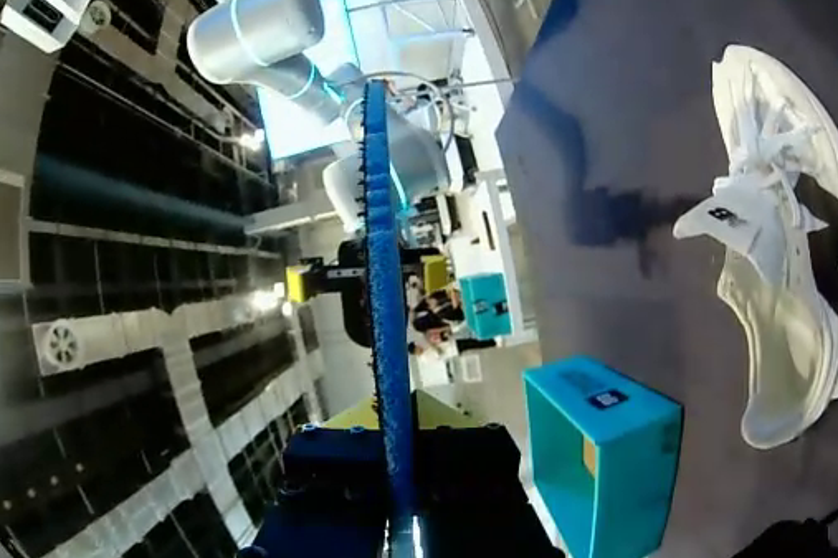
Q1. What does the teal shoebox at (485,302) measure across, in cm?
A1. 19.0cm

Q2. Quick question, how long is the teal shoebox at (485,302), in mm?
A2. 295mm

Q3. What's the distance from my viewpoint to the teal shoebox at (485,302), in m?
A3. 1.543m

